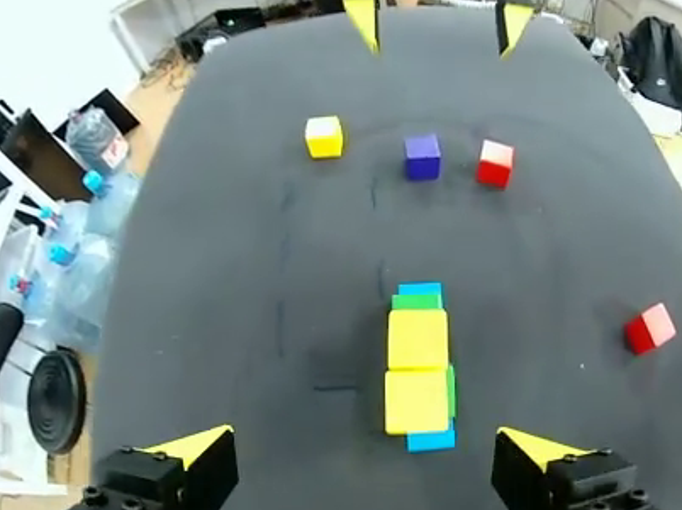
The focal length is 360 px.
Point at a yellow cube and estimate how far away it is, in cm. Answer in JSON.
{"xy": [416, 395], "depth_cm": 16.9}
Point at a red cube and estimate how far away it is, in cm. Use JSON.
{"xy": [494, 163], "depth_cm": 28.9}
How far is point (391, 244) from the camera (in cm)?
30.4
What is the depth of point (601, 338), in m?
0.25
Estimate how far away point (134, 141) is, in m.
1.61
